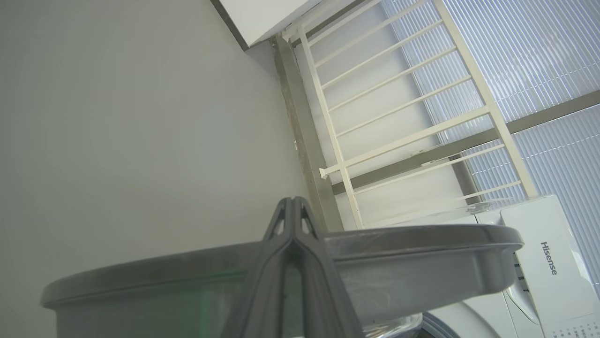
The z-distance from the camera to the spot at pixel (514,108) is 91.3 cm.
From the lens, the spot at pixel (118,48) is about 62.4 cm away.
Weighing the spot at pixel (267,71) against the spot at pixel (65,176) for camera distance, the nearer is the spot at pixel (65,176).
